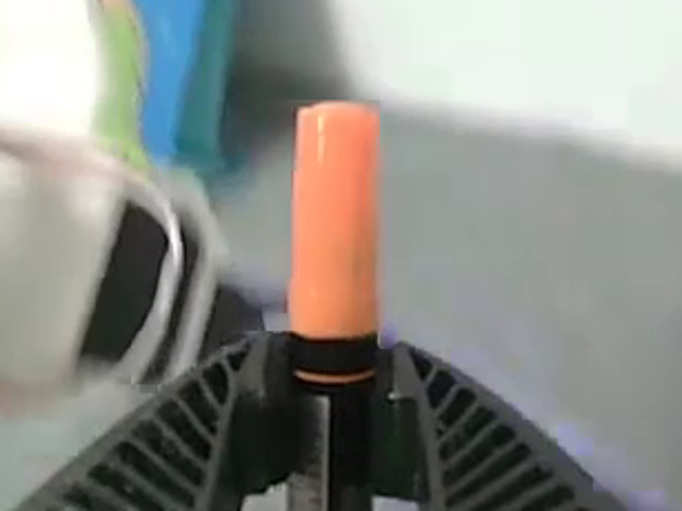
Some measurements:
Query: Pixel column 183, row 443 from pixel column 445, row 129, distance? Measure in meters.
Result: 0.541
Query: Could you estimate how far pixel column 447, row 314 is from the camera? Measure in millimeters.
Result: 510
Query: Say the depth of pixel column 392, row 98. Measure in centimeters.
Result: 67.3
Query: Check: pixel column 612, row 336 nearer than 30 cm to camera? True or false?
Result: false
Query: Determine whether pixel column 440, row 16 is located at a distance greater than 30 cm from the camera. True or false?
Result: true
